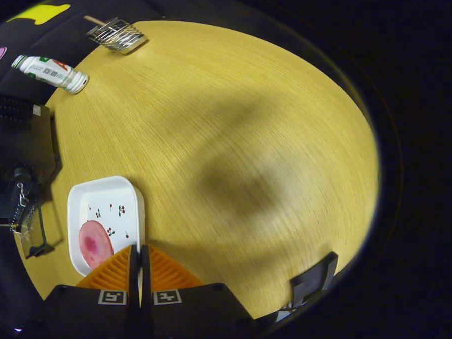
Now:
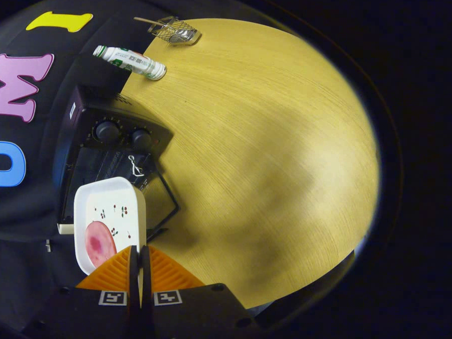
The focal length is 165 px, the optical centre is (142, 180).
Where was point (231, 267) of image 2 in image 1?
hidden
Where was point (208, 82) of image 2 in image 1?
[104, 115]
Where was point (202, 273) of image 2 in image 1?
hidden
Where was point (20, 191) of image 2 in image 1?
out of view
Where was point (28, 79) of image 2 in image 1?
out of view
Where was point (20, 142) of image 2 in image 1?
out of view
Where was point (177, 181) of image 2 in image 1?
[54, 212]
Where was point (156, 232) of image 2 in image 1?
[36, 252]
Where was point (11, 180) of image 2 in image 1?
out of view
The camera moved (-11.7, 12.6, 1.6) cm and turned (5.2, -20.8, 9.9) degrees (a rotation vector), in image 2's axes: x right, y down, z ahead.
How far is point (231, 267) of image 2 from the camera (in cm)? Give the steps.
Match in image 1: hidden, so can't triangulate
Depth by eye ≈ 20.9 cm
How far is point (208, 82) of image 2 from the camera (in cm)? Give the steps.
Match in image 1: (104, 115)
Lens distortion: too large to triangulate
Depth by eye ≈ 24.7 cm
